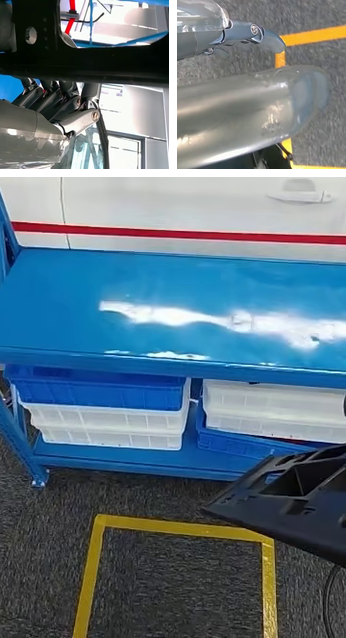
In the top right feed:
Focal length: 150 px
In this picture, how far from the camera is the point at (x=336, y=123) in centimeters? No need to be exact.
Roughly 32 cm

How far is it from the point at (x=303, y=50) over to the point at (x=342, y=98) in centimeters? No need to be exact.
Roughly 12 cm

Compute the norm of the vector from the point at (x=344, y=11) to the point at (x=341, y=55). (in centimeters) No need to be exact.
Roughly 7 cm

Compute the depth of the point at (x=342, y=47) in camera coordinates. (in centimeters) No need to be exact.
Roughly 29 cm

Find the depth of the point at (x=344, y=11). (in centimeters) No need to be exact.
Roughly 28 cm

